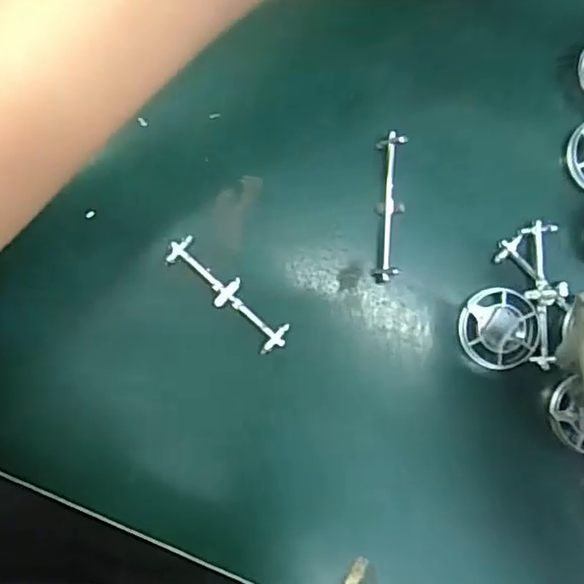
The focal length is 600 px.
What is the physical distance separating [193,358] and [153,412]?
3.6cm

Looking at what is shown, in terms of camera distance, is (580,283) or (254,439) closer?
(580,283)

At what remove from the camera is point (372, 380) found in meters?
0.343

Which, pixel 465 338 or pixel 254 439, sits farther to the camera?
pixel 254 439

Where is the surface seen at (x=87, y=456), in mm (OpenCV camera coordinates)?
(-106, 85, 313)

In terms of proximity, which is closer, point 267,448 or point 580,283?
point 580,283

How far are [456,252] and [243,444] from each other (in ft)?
0.532

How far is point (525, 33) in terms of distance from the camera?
322mm

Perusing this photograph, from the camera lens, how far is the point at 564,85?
1.021 ft

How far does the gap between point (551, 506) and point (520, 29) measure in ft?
0.826

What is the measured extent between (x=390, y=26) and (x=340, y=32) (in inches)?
0.98

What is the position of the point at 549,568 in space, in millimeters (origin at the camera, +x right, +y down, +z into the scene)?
(134, 144, 315)

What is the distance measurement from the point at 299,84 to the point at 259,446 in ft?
0.649

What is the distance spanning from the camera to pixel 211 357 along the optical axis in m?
0.341

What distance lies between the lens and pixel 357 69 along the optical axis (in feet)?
0.996

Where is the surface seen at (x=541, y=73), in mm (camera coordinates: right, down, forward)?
(132, -115, 319)

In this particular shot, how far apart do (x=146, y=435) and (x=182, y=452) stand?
0.88 inches

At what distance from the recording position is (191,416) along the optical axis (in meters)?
0.338

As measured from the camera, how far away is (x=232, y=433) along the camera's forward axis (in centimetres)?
34.2

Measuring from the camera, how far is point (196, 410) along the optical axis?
1.111 ft

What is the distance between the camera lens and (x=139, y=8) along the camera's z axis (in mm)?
181
